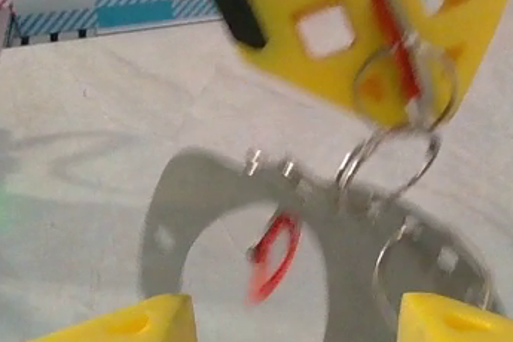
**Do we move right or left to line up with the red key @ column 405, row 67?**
Easy: right.

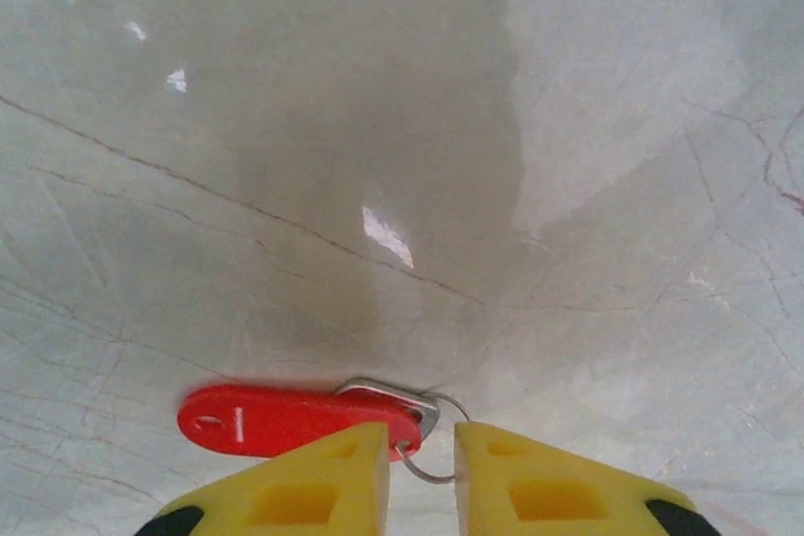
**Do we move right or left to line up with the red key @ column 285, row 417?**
Easy: left.

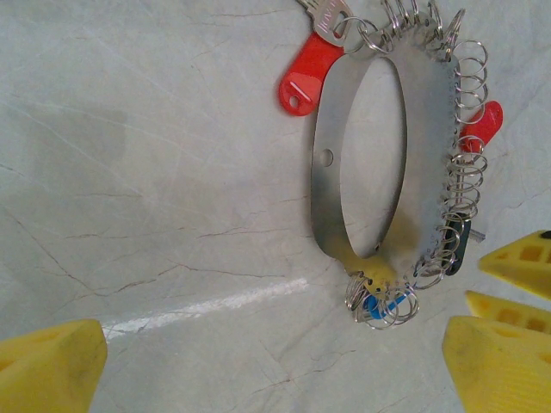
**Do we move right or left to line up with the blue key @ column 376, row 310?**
Easy: right.

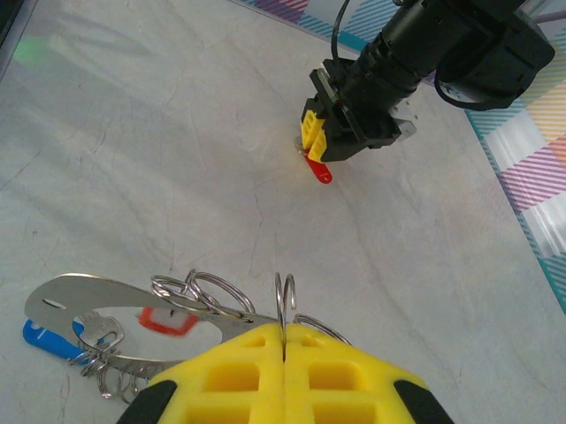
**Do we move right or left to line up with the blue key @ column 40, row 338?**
Easy: left.

